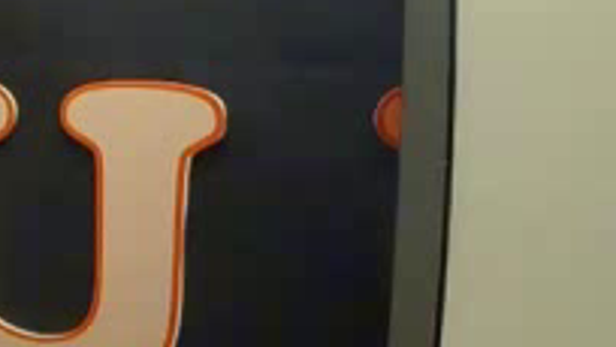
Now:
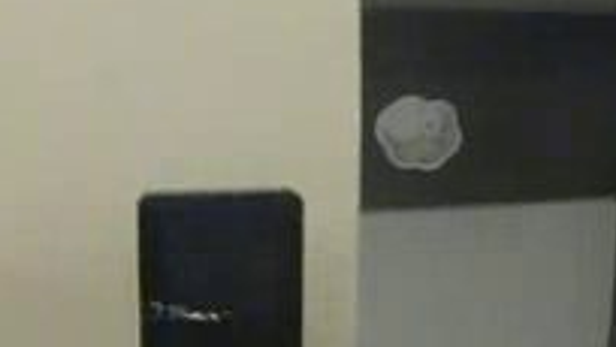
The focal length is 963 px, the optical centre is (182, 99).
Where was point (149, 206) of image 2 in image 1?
out of view
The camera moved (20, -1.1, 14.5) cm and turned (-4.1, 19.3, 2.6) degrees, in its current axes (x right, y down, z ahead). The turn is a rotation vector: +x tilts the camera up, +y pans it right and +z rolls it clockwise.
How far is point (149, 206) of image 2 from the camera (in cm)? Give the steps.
Same point in image 1: out of view, so can't triangulate
Depth: about 16.5 cm
